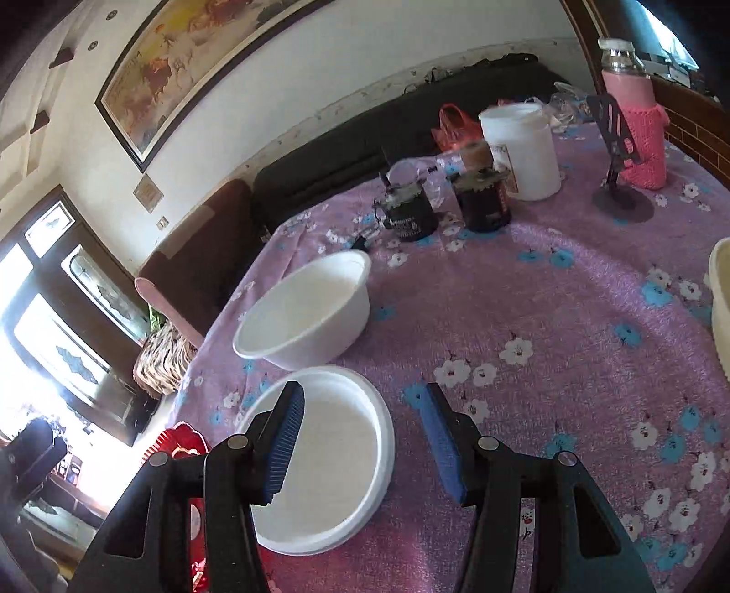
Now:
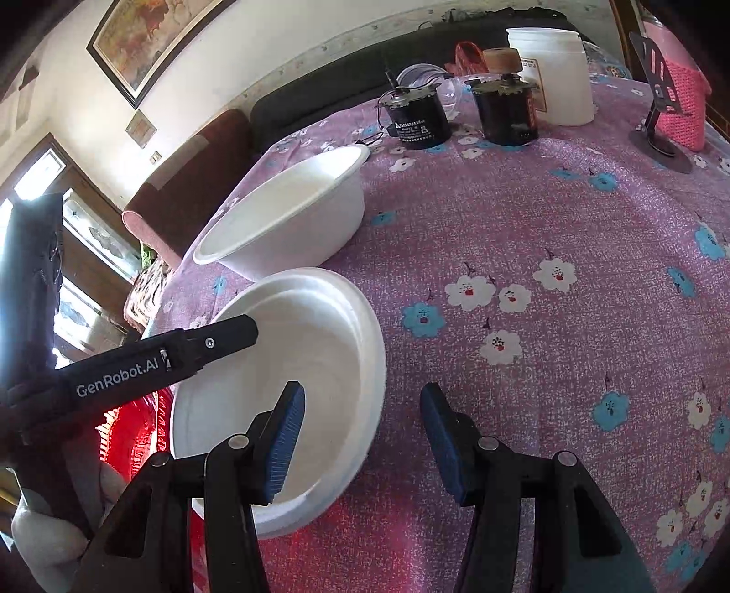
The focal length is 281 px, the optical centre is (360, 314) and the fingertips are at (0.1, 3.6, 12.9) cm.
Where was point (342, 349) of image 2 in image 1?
[358, 420]
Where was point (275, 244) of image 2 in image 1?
[305, 347]
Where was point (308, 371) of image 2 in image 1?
[336, 438]
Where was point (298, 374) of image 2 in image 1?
[323, 439]
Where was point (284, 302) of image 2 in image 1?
[311, 390]
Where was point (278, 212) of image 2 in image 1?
[305, 320]
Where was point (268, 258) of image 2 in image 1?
[298, 356]
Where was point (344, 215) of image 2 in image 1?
[355, 316]
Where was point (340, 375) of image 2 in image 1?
[358, 439]
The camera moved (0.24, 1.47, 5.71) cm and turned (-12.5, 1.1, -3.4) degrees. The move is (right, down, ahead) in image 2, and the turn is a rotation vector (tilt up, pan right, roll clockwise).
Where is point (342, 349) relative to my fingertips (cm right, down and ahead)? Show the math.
Match in image 1: (358, 420)
Lens distortion: small
Corrected for the turn = (358, 420) rotated by (12.5, -1.1, 3.4) degrees = (349, 354)
Disparity in x = 349 - 342 = 7 px, too small to triangulate
Depth ≈ 14.1 cm
Right of the camera = (x - centre x) · depth / focal length = (342 - 360) · 14.1 / 281 = -0.9 cm
Down from the camera = (y - centre y) · depth / focal length = (349 - 314) · 14.1 / 281 = 1.8 cm
From the fingertips = (right, down, depth) - fingertips = (-0.9, 1.8, 14.1) - (0.1, 3.6, 12.9) = (-1.0, -1.8, 1.2) cm
Between the fingers? no
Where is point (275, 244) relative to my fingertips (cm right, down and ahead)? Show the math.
Match in image 1: (305, 347)
Lens distortion: too large to triangulate
Depth ≈ 14.9 cm
Right of the camera ≈ -4.8 cm
Down from the camera ≈ -3.9 cm
From the fingertips = (right, down, depth) - fingertips = (-4.8, -3.9, 14.9) - (0.1, 3.6, 12.9) = (-4.9, -7.5, 2.0) cm
Between the fingers? no
